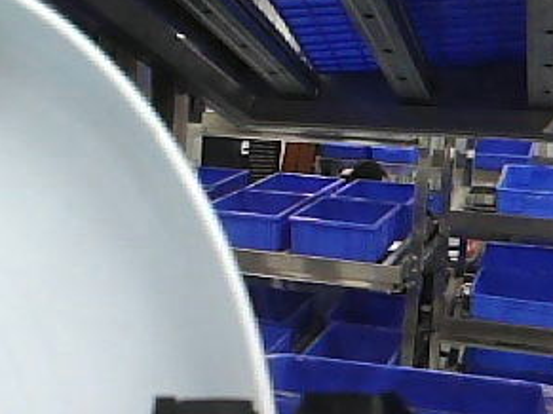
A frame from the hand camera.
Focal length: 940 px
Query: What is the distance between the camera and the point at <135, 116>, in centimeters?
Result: 12.8cm
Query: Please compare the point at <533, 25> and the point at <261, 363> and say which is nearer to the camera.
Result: the point at <261, 363>
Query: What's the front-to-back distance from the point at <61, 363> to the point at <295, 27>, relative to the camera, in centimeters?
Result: 79.5cm
